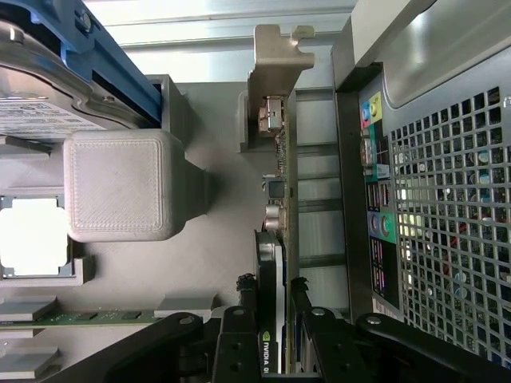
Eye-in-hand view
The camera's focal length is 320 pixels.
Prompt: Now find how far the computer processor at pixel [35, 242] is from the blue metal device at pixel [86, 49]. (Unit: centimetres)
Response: ~15.7 centimetres

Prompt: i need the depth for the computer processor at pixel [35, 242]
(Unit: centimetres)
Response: ~20.0 centimetres

